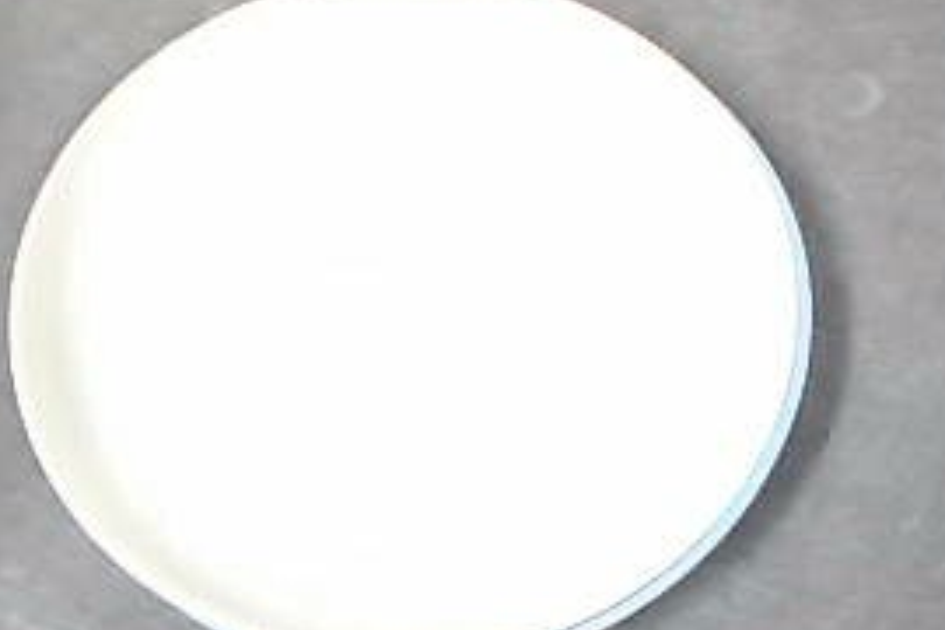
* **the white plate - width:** 20.1 centimeters
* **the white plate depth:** 43.7 centimeters
